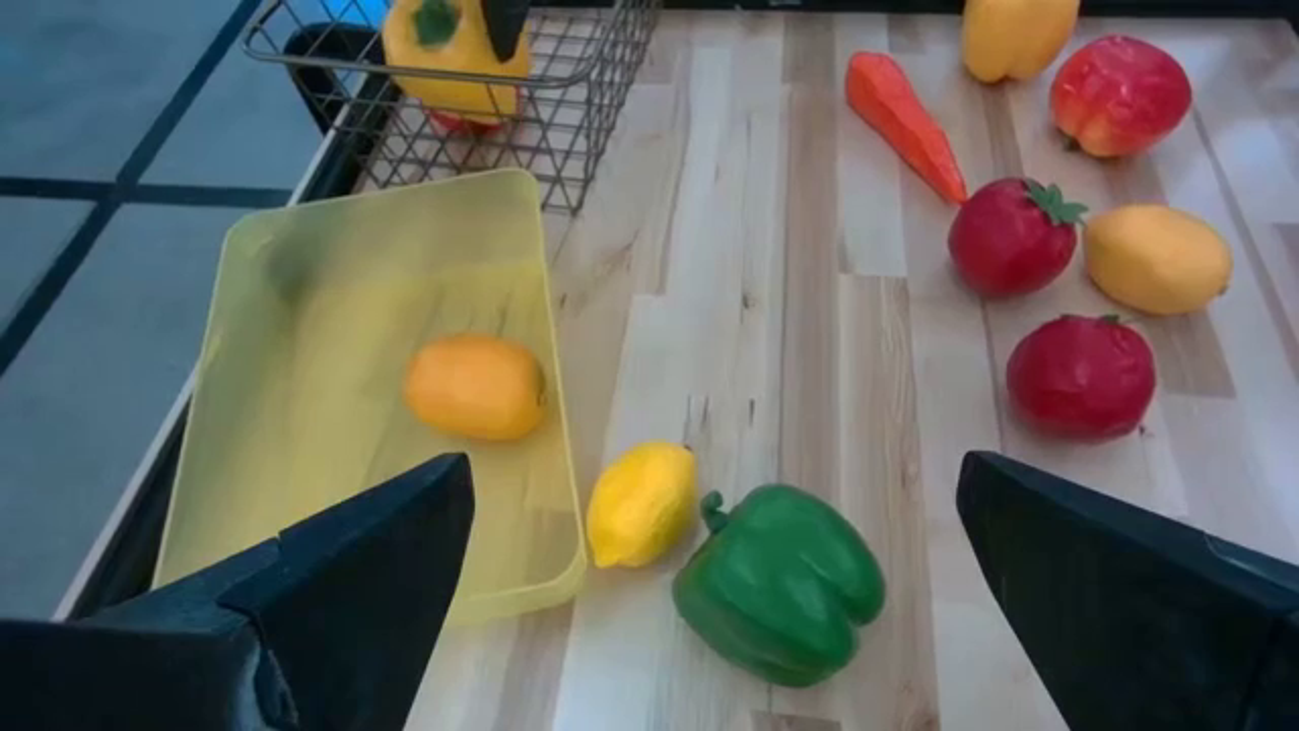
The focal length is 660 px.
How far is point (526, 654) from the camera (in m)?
0.320
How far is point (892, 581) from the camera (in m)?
0.328
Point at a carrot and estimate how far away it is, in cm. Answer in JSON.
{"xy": [881, 94], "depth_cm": 47.3}
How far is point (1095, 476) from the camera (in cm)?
34.9
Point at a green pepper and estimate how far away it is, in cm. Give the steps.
Position in the image: (778, 587)
Edges: (734, 663), (820, 500)
Apparent span = √((820 − 734)² + (663 − 500)²) = 184 px
Physical span ≈ 7.9 cm
Depth = focal length × physical span / apparent span = 660 × 7.9 / 184 = 28.3 cm
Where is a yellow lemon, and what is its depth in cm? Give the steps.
Position in the image: (642, 498)
Edges: (641, 443), (641, 565)
Apparent span = 565 − 443 = 122 px
Physical span ≈ 5.8 cm
Depth = focal length × physical span / apparent span = 660 × 5.8 / 122 = 31.4 cm
